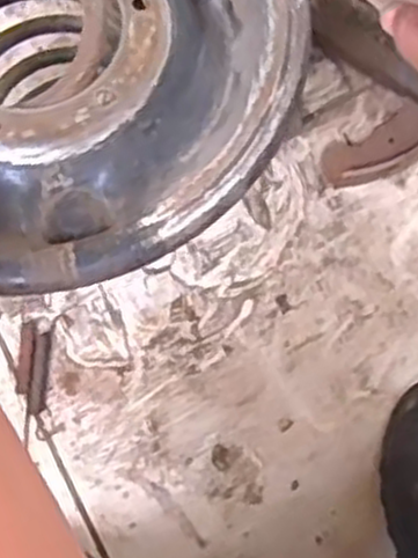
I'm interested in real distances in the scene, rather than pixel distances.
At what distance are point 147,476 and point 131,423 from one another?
0.04m

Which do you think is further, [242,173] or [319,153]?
[319,153]

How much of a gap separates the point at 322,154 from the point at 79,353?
0.26m

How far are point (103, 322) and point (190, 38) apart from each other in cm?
32.2

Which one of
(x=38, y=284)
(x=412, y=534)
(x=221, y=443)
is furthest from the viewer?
(x=221, y=443)

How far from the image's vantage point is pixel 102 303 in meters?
0.73

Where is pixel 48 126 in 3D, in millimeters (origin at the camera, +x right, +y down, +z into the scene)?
(-77, -73, 431)

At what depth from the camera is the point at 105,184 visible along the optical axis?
434mm

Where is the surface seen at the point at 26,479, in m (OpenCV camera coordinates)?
(-0.067, 0.073, 0.340)

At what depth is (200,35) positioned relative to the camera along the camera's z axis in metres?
0.46

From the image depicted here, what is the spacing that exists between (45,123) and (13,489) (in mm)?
180

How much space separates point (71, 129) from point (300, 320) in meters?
0.34

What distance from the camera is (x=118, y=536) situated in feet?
2.30

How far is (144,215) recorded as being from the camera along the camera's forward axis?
16.09 inches

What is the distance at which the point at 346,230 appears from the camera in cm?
74.2

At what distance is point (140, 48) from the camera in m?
0.44

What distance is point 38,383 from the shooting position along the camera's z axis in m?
0.71

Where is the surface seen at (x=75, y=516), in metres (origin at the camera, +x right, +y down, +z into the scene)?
(-0.100, 0.176, 0.701)

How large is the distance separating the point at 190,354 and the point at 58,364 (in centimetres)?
10.3

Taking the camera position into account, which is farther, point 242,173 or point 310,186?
point 310,186

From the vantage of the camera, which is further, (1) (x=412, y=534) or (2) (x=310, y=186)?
(2) (x=310, y=186)

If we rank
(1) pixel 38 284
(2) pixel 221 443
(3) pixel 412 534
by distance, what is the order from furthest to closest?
(2) pixel 221 443 → (3) pixel 412 534 → (1) pixel 38 284

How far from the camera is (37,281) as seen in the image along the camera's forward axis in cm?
40.2
